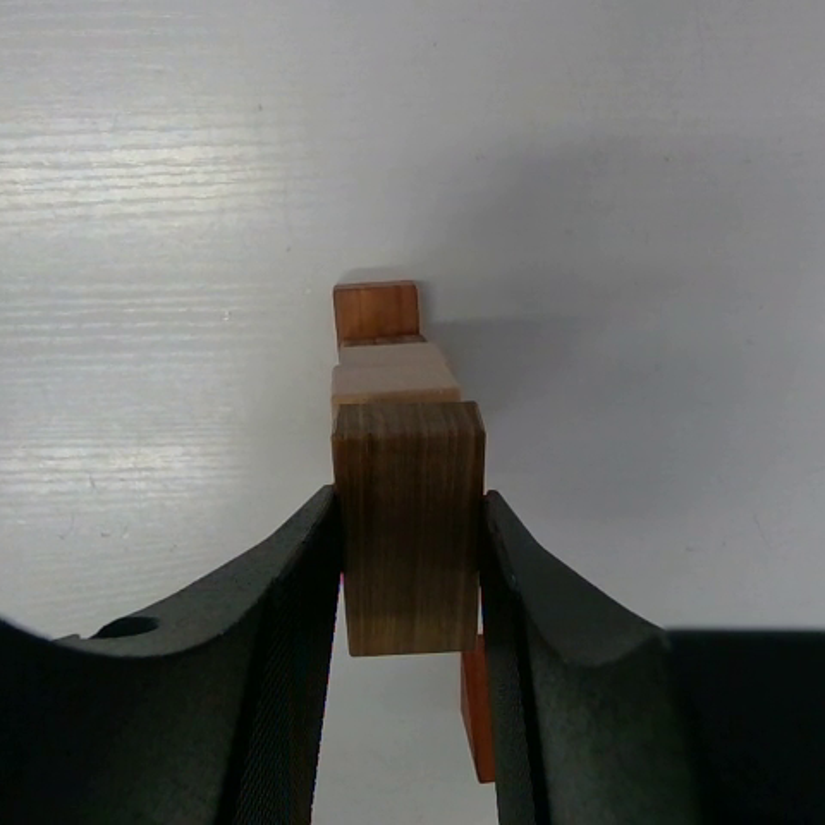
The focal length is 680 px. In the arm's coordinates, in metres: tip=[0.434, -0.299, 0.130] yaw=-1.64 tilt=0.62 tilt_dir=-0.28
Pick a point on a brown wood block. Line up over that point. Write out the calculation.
Brown wood block: pixel (408, 461)
Spot straight below the gripper: (410, 496)
Error right in the picture: about -0.001 m
Error up in the picture: about 0.011 m
Picture right, in the arm's axes = (cos(yaw), sin(yaw)) = (cos(-1.64), sin(-1.64)) = (-0.069, -0.998)
Picture up, in the arm's axes = (-sin(yaw), cos(yaw)) = (0.998, -0.069)
Move = error right * picture right + error up * picture up = -0.001 * (-0.069, -0.998) + 0.011 * (0.998, -0.069) = (0.011, 0.000) m
Goal = tip + move = (0.434, -0.299) + (0.011, 0.000) = (0.445, -0.299) m
Length of the move = sqrt(0.011^2 + 0.000^2) = 0.011 m
Lined up before the move (within 0.02 m)? 0.011 < 0.02, so yes
